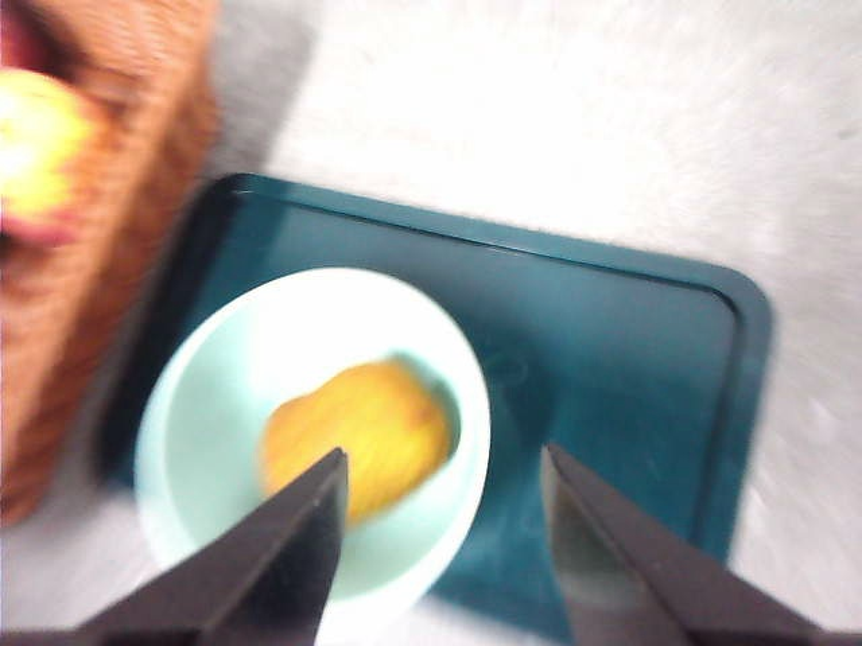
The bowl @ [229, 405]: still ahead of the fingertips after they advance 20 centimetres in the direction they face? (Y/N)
N
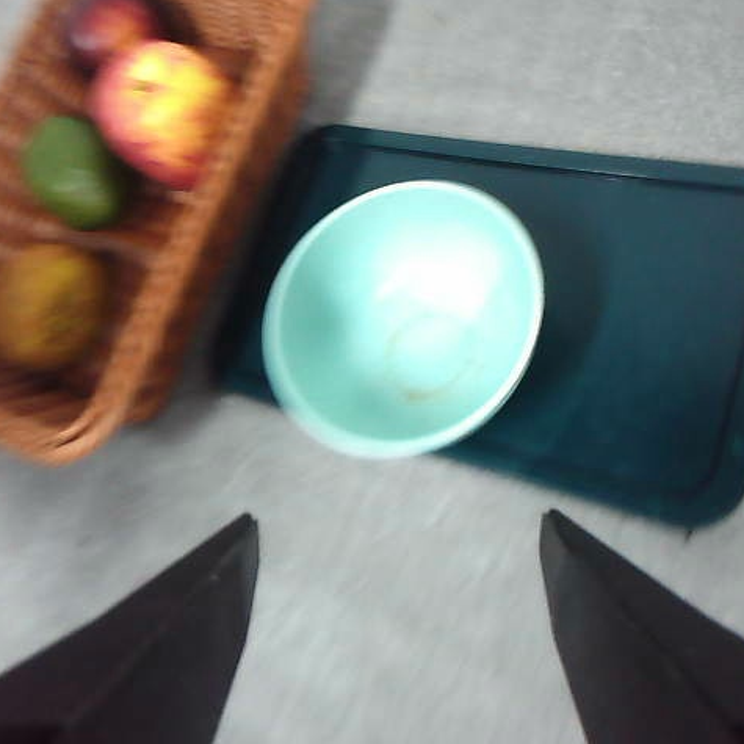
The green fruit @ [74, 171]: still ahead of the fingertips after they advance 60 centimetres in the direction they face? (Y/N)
N
